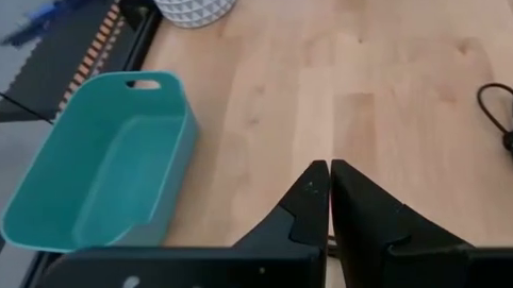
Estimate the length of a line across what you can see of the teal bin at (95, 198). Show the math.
True span ≈ 15.2 cm
Edge pixels: (44, 144), (180, 185)
Span in pixels = sqrt((180 - 44)^2 + (185 - 144)^2) = 142 px
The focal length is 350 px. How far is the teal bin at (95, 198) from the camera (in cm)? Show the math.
Distance from the camera = focal length * true span / span in pixels = 350 * 15.2 / 142 = 37.5 cm
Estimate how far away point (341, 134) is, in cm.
39.7
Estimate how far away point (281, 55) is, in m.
0.48
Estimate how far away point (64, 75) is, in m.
1.90
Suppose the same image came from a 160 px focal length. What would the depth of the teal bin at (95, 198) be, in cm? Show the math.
Distance from the camera = focal length * true span / span in pixels = 160 * 15.2 / 142 = 17.1 cm
